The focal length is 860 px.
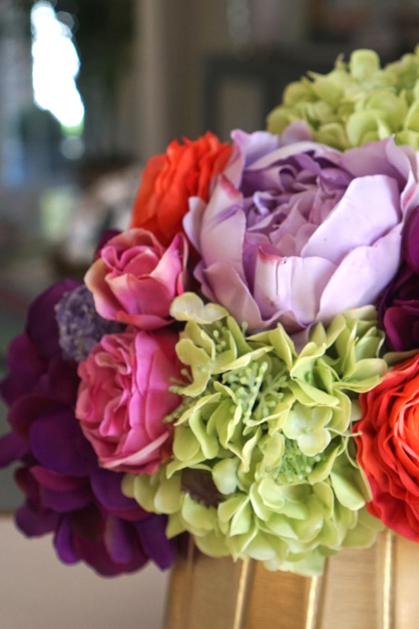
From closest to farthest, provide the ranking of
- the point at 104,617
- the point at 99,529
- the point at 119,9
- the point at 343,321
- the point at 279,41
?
the point at 343,321, the point at 99,529, the point at 104,617, the point at 279,41, the point at 119,9

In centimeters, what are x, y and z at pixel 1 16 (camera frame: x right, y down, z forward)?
(-109, -156, 457)

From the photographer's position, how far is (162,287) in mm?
404

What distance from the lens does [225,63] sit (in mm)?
3862

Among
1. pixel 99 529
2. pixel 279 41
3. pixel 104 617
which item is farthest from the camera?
pixel 279 41

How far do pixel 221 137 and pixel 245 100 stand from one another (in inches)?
7.5

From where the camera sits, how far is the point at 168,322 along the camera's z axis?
42 cm

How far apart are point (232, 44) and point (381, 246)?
364cm

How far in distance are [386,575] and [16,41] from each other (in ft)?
15.3

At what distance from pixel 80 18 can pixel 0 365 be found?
265 centimetres

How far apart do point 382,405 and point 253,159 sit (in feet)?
0.51

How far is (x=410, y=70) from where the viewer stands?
49cm

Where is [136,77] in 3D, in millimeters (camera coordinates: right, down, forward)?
(-374, -1226, 4475)

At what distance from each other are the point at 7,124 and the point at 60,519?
15.7ft

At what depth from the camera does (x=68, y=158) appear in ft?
16.7

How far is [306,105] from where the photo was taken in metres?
0.48

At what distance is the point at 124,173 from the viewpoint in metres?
2.93

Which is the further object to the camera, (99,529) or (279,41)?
(279,41)

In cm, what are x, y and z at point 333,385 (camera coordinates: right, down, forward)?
(5, 3, 38)

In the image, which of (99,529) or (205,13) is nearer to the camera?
(99,529)

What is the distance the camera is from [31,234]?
196 inches

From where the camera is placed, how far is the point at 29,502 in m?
0.49
